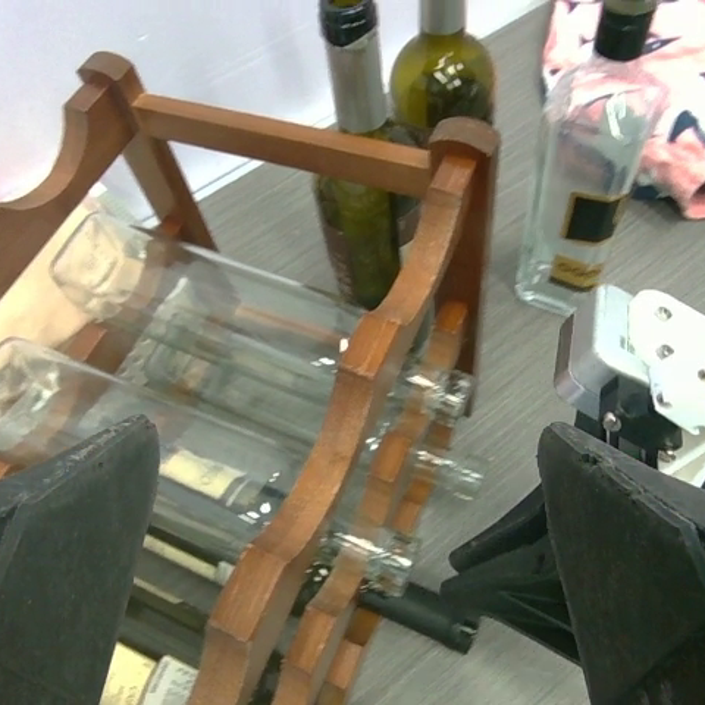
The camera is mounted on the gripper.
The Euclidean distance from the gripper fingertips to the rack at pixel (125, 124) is 29 centimeters.
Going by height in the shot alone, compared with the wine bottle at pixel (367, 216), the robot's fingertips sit lower.
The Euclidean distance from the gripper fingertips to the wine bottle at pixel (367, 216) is 26 centimeters.
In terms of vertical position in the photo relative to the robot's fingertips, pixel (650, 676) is further down.
